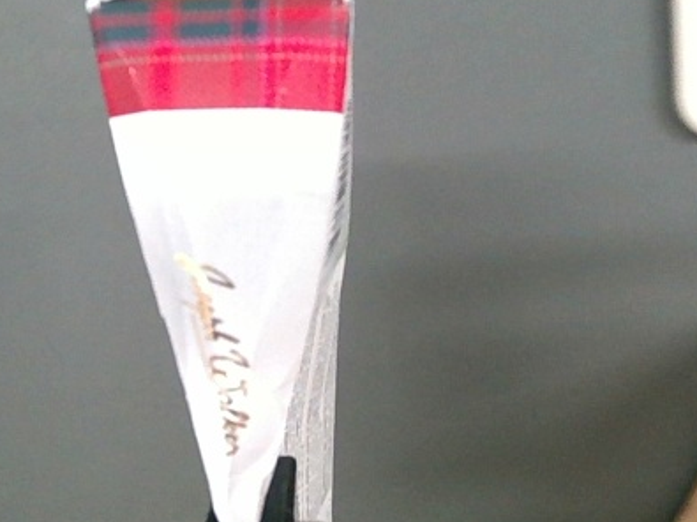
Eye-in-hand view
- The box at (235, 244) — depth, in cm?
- 12 centimetres
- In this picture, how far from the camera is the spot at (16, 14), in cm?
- 43 centimetres
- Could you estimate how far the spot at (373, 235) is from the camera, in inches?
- 19 inches
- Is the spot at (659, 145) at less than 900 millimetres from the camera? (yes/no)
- yes
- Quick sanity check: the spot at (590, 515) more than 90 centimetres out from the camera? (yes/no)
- no
